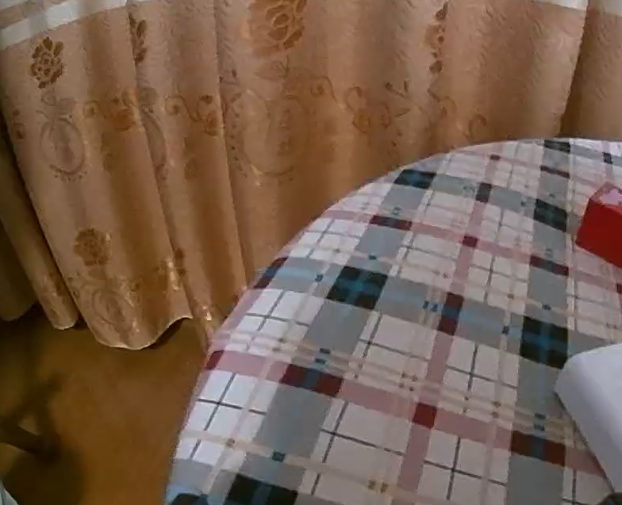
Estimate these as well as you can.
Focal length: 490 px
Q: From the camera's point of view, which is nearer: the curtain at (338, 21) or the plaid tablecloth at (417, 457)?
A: plaid tablecloth
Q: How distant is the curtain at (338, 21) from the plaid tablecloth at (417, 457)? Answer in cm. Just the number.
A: 53
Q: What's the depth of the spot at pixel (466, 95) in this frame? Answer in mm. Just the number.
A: 528
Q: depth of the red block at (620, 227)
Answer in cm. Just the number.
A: 22
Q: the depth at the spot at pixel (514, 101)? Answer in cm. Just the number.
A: 46
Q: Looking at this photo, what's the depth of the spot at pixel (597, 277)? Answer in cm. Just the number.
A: 22
